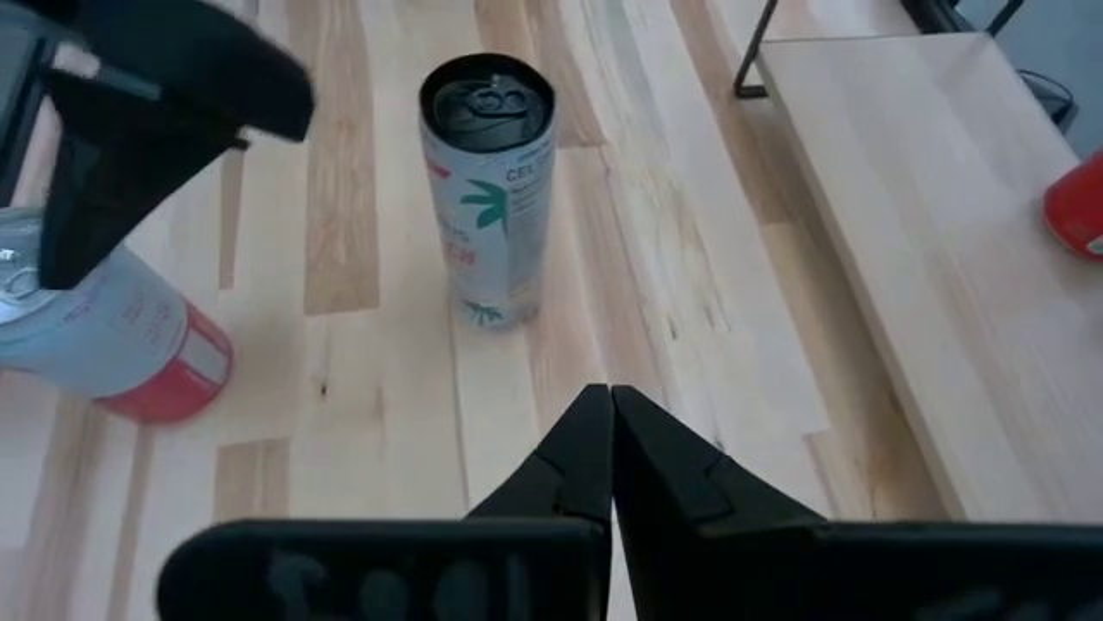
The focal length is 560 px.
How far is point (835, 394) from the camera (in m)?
0.344
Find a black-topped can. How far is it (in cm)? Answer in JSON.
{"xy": [488, 97], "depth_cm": 22.5}
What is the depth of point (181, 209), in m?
0.373
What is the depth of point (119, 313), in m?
0.231
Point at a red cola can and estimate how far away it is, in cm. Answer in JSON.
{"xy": [1074, 195], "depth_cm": 33.7}
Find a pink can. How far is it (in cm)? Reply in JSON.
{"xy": [116, 338], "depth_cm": 23.5}
